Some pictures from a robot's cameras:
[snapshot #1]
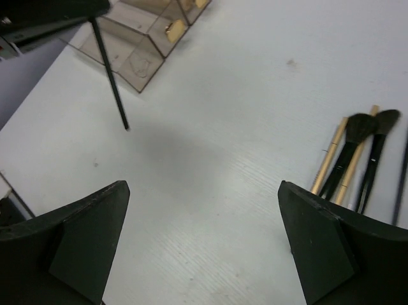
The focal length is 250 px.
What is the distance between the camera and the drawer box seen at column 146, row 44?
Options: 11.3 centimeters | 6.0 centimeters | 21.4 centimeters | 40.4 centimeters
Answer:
40.4 centimeters
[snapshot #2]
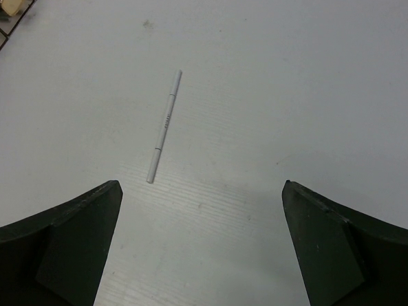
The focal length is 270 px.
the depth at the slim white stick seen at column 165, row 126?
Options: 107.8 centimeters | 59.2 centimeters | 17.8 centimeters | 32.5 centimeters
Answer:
32.5 centimeters
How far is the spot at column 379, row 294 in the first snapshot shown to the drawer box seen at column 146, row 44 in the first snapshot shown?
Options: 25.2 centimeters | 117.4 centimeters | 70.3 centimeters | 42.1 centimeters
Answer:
42.1 centimeters
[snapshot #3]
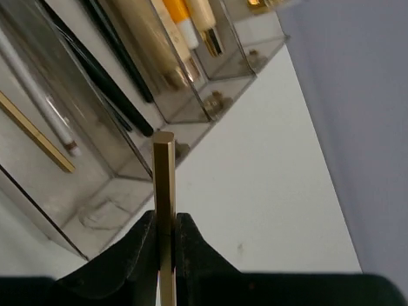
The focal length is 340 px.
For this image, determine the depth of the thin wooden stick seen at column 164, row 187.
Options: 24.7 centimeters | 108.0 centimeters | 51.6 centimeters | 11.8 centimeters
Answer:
11.8 centimeters
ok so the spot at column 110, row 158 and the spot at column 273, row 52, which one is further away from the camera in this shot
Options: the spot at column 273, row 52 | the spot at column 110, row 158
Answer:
the spot at column 273, row 52
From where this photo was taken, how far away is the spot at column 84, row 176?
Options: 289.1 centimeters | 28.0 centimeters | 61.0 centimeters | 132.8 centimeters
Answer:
28.0 centimeters
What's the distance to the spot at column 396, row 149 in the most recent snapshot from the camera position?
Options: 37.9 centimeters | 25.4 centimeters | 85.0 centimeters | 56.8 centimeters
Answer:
56.8 centimeters
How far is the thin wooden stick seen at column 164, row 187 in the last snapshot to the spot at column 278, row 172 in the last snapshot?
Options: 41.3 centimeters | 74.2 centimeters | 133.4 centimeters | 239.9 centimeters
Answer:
41.3 centimeters
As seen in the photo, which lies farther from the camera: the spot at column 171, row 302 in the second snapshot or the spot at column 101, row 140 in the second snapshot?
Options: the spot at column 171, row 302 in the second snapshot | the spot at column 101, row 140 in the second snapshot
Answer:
the spot at column 101, row 140 in the second snapshot
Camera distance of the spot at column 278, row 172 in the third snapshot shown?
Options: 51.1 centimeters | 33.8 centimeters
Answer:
51.1 centimeters
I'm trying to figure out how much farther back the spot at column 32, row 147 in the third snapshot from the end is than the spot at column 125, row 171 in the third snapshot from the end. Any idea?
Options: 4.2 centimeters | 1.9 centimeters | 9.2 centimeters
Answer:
9.2 centimeters
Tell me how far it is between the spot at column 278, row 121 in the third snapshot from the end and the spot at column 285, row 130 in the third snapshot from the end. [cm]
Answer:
1.7 centimeters
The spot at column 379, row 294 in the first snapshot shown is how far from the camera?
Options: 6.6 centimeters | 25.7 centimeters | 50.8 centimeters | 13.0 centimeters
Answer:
6.6 centimeters
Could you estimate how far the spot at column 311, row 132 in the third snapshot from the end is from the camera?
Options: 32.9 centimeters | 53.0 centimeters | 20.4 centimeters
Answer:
32.9 centimeters
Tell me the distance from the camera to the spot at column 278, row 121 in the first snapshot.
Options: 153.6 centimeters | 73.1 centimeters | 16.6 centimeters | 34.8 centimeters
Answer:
34.8 centimeters
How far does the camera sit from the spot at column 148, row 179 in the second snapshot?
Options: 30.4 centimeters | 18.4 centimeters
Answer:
30.4 centimeters
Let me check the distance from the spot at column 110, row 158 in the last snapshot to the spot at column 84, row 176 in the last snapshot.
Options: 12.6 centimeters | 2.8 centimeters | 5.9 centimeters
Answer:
2.8 centimeters
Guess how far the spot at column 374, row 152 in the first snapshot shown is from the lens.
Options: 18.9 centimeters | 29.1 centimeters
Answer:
29.1 centimeters
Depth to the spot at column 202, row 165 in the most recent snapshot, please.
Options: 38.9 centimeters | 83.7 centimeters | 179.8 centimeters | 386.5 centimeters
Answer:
38.9 centimeters
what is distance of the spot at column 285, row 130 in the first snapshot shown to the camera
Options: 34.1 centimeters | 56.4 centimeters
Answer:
34.1 centimeters
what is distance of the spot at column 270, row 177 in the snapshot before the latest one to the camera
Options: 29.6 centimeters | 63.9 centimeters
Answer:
29.6 centimeters
